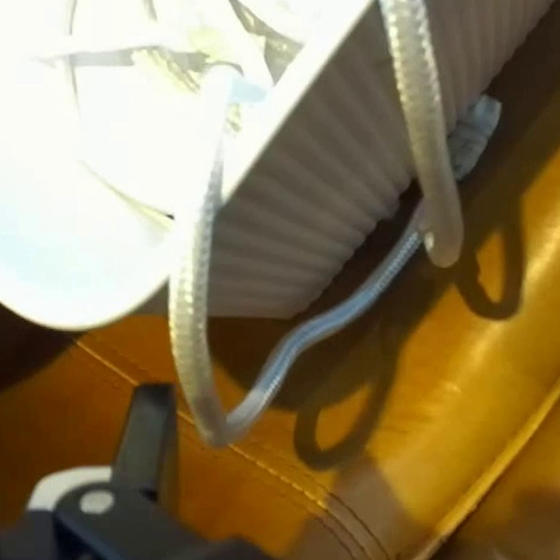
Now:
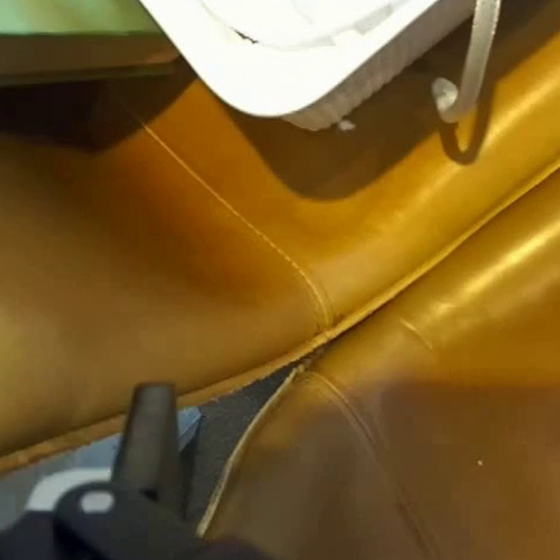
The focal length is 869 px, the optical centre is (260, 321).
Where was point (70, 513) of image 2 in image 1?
on the gripper
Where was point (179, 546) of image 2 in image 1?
on the gripper
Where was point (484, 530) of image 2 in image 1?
out of view
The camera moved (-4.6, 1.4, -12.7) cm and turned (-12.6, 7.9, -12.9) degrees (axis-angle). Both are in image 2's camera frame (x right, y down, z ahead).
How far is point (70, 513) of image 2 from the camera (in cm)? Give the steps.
Same point in image 1: it moves with the camera, so can't triangulate
Depth ≈ 11.2 cm
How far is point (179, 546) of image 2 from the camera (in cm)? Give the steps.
Same point in image 1: it moves with the camera, so can't triangulate
Depth ≈ 10.2 cm
